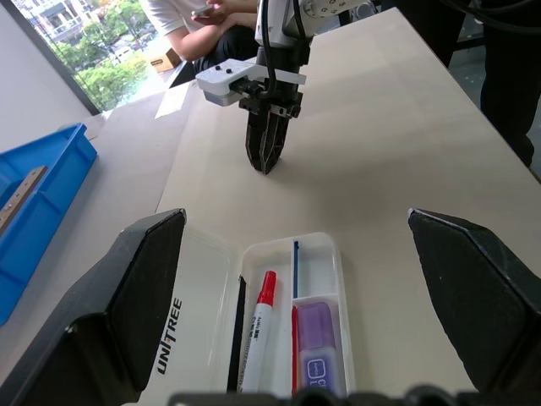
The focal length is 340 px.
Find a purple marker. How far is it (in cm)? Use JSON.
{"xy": [318, 357], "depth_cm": 22.4}
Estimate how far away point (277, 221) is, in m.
0.34
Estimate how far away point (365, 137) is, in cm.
37.8
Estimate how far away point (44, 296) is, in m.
0.41
